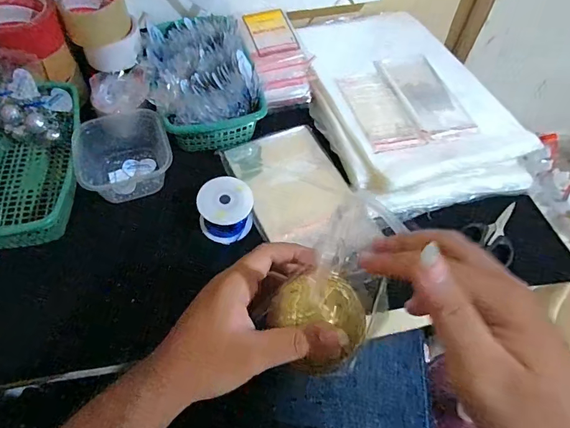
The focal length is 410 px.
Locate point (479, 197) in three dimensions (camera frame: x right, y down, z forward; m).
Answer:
(0.249, -0.024, 0.563)

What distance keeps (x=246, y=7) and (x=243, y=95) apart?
231mm

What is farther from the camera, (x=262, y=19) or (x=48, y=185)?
(x=262, y=19)

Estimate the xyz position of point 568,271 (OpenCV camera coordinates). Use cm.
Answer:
(34.4, 6.7, 55.4)

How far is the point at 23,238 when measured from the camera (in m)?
0.461

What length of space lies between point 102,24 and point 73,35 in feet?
0.151

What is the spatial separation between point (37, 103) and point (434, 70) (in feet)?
1.924

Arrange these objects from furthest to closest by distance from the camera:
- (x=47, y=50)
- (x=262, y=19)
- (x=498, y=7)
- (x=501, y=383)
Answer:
(x=498, y=7) > (x=262, y=19) > (x=47, y=50) > (x=501, y=383)

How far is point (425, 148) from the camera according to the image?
0.567 m

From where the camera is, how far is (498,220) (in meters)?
0.556

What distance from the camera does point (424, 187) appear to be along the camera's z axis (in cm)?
54.7

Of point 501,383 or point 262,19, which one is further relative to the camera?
point 262,19

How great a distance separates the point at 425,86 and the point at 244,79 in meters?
0.275

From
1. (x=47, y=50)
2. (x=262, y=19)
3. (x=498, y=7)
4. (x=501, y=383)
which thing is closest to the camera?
(x=501, y=383)

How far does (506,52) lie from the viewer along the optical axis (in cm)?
87.9

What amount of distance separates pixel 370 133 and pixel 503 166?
175 mm

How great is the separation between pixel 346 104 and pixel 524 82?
596mm

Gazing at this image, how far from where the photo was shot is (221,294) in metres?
0.295

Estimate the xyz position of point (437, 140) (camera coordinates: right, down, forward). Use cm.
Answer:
(20.4, -10.2, 57.3)

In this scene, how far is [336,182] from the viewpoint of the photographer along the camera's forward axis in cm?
55.6

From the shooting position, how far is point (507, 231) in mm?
553

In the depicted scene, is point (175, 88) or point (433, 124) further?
point (433, 124)

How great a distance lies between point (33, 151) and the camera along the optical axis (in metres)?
0.556
